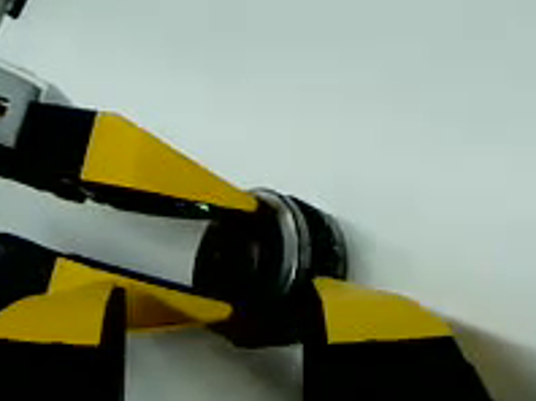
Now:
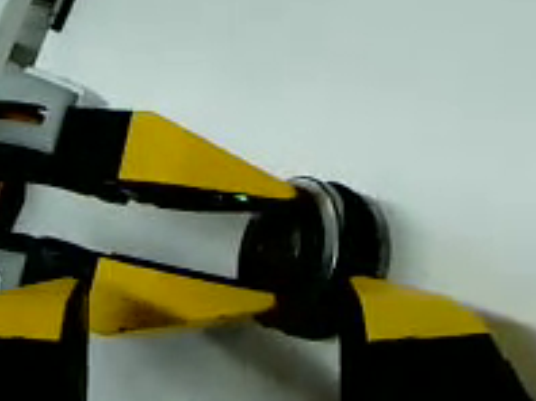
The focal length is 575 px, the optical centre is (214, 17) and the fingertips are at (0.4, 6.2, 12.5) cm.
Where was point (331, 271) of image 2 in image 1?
[289, 283]
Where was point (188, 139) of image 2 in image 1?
[152, 144]
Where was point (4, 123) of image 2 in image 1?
out of view
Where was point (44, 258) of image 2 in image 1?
out of view
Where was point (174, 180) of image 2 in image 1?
[137, 184]
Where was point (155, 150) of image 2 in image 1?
[119, 152]
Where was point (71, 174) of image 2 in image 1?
[29, 169]
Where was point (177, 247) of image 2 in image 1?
[133, 250]
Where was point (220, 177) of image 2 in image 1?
[183, 185]
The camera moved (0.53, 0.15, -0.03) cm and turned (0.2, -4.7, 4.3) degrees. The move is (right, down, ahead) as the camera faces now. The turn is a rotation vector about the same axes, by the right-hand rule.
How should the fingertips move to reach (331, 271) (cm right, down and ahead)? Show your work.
Same point in image 1: (289, 283)
Lens distortion: too large to triangulate
Estimated depth ≈ 12.2 cm
Right of the camera ≈ 2.7 cm
Down from the camera ≈ 5.9 cm
Offset = (right, down, depth) − fingertips = (2.7, 5.9, 12.2) − (0.4, 6.2, 12.5) = (2.3, -0.3, -0.3) cm
Between the fingers? maybe
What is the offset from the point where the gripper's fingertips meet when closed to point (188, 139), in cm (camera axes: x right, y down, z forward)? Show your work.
Same point in image 1: (152, 144)
Lens distortion: small
With the camera's turn undone = (152, 144) rotated by (-0.2, 4.7, -4.3) degrees = (209, 148)
Shift in x = 209 − 188 = 21 px
Pixels from centre = 209 − 214 = -5 px
Depth = (focal length × move right − pixels from centre × move ahead) / shift = (575 × 0.53 − (-5) × (-0.03)) / 21 = (304.75 − 0.15) / 21 = 304.6 / 21 = 14.5 cm
Right of the camera = (x − centre x) × depth / focal length = (188 − 214) × 14.5 / 575 = -0.7 cm
Down from the camera = (y − centre y) × depth / focal length = (139 − 17) × 14.5 / 575 = 3.1 cm
Offset = (right, down, depth) − fingertips = (-0.7, 3.1, 14.5) − (0.4, 6.2, 12.5) = (-1.1, -3.1, 2.0) cm
Between the fingers? no
